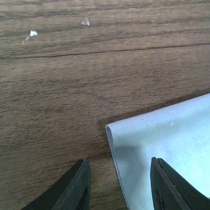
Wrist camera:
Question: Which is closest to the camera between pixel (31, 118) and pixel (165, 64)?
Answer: Pixel (31, 118)

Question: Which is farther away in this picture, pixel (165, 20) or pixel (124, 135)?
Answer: Pixel (165, 20)

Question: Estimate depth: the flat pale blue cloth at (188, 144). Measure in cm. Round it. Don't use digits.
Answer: Eleven centimetres

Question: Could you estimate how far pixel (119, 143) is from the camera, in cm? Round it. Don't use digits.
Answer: Ten centimetres

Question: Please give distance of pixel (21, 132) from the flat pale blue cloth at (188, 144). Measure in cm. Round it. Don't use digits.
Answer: Ten centimetres

